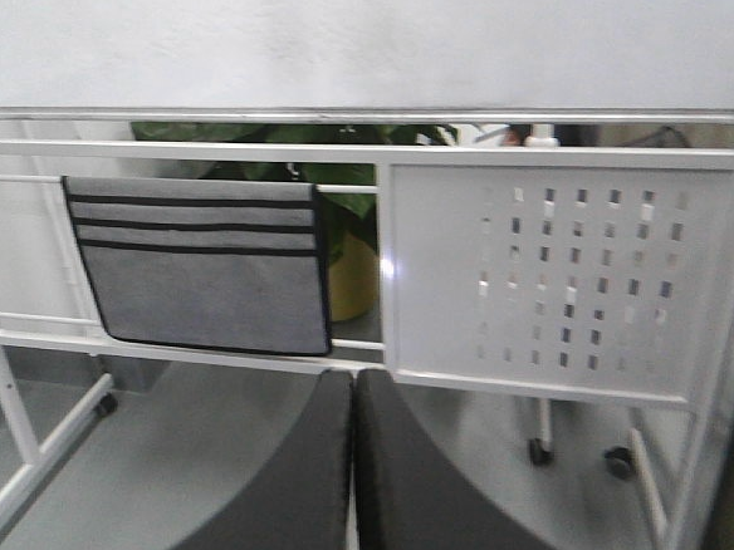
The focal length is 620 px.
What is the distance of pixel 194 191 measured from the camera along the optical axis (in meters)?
0.905

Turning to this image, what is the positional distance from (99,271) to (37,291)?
0.655 metres

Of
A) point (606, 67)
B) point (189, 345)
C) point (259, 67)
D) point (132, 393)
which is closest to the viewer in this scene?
point (606, 67)

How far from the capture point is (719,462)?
3.273ft

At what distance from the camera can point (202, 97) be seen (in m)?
0.839

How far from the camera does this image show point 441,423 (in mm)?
1500

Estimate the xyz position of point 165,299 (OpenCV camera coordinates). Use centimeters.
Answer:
(-32.9, 4.0, 100.9)

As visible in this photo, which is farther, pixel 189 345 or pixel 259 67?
pixel 189 345

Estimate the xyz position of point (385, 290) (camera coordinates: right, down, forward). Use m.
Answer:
(0.026, 0.024, 0.929)

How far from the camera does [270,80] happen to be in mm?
811

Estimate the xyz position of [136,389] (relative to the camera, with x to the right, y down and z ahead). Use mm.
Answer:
(-611, 305, 1646)

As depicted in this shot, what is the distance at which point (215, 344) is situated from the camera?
1.036 metres

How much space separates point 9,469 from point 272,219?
3.270 feet

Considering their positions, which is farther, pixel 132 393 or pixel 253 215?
pixel 132 393

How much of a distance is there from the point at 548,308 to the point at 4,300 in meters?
1.361

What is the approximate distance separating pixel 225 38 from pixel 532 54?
1.261 ft

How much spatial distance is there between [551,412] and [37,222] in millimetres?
1288

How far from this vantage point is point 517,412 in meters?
1.527

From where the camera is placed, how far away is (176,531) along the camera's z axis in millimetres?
1246

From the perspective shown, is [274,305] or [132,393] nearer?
[274,305]

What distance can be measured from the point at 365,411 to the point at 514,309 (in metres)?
0.838

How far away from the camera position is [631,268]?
33.27 inches

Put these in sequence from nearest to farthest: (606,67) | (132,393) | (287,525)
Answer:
1. (287,525)
2. (606,67)
3. (132,393)
